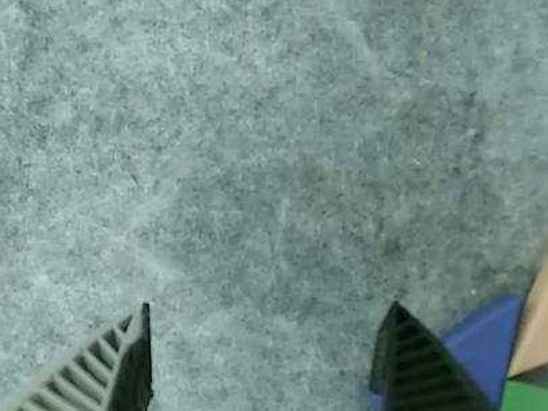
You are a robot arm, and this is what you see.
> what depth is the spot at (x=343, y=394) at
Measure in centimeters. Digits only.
16.9
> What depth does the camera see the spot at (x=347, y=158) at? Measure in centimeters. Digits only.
17.3
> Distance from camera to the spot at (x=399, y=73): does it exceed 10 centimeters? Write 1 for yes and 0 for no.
1
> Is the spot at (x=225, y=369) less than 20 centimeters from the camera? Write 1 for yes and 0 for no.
1
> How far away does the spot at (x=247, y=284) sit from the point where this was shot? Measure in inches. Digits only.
6.6
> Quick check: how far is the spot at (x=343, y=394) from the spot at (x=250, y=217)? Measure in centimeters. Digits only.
5.5
